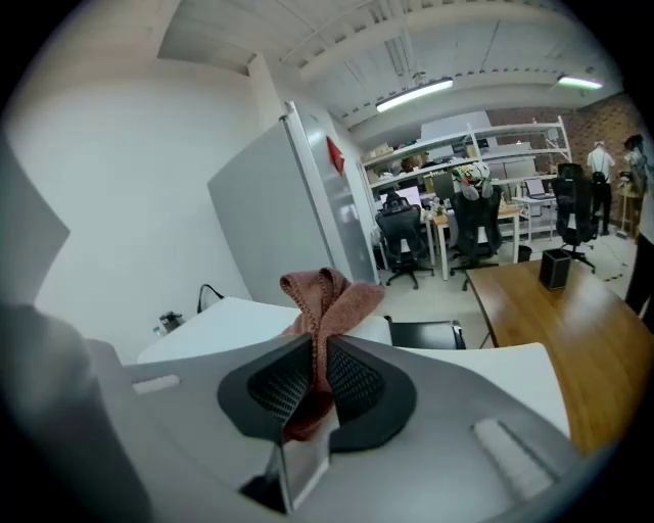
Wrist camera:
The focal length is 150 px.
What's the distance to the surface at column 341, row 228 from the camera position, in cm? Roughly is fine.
50 cm
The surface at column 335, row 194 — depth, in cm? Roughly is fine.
51 cm
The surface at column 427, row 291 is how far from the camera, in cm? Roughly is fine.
163 cm
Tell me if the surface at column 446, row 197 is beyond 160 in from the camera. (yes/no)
No
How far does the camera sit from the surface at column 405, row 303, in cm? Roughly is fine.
161 cm
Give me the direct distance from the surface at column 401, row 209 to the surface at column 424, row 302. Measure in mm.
1091 mm
